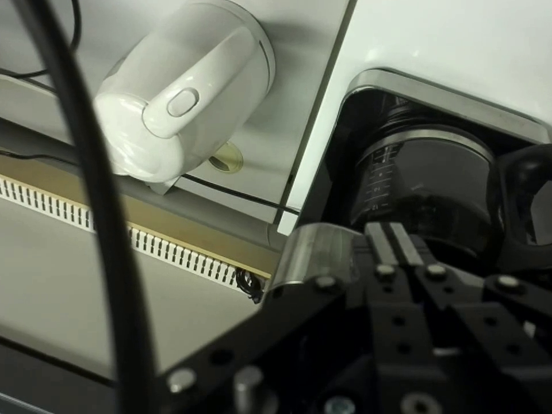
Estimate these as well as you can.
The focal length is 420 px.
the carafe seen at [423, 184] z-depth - 310 mm.
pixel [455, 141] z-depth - 337 mm.
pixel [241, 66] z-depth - 425 mm.
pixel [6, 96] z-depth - 753 mm.
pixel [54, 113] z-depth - 738 mm.
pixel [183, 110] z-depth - 392 mm.
